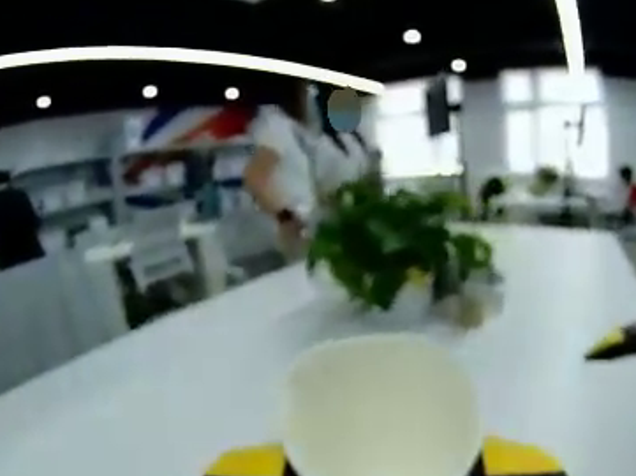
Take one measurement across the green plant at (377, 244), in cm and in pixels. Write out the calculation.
True span ≈ 37.2 cm
Endpoints: (314, 235), (492, 262)
Span in the image = √((492 − 314)² + (262 − 235)²) = 180 px
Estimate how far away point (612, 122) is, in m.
4.113
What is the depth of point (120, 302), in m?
2.234
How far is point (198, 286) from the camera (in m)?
2.954
